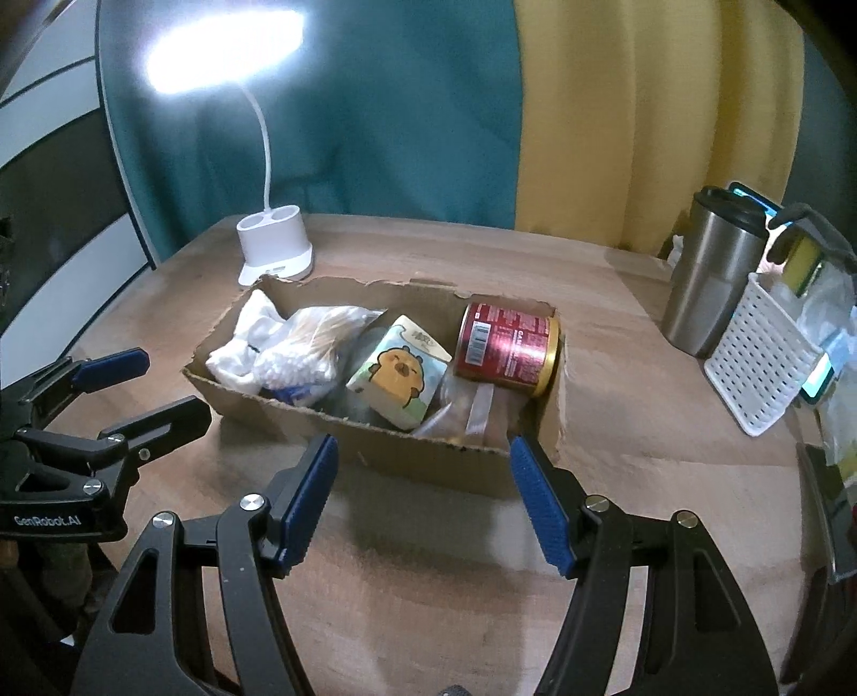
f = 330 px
**width check, the cartoon animal vs 2 inches: is it wider
(A) Yes
(B) No**
(B)

**Say the depth of the cartoon animal.
(A) 8 inches
(B) 15 inches
(C) 29 inches**
(A)

**the red can or the torn-edged cardboard box nearer to camera
(A) the torn-edged cardboard box
(B) the red can**
(A)

**Is the red can small enough across to fit a 1.5 inches opening?
(A) No
(B) Yes**
(A)

**Depth reading at the white desk lamp?
(A) 16 inches
(B) 28 inches
(C) 9 inches
(D) 5 inches**
(A)

